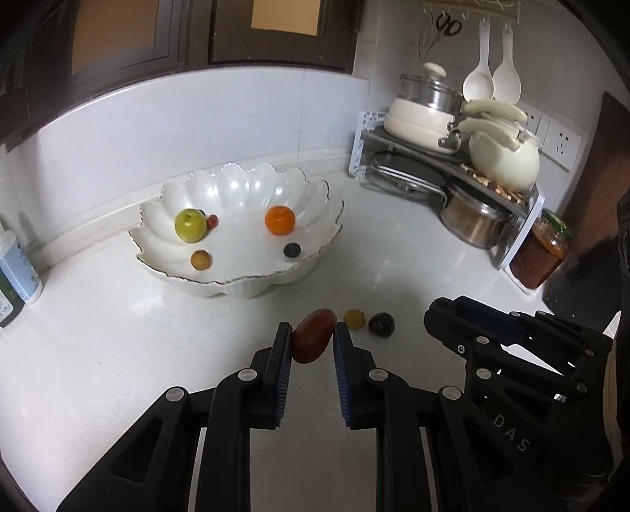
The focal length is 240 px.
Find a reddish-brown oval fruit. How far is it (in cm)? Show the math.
Position in the image: (313, 334)
Edges: (295, 327), (328, 344)
Span in the image = sqrt((328 - 295)^2 + (344 - 327)^2) = 37 px
Actual span: about 1.8 cm
Depth = focal length * actual span / span in the image = 240 * 1.8 / 37 = 11.7 cm
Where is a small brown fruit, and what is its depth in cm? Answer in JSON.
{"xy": [201, 260], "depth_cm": 27.8}
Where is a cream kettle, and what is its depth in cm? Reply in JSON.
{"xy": [504, 158], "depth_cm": 28.5}
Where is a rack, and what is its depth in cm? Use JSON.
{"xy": [433, 158], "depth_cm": 37.4}
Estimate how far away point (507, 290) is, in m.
0.329
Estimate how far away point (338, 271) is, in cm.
32.2
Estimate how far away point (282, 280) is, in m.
0.249
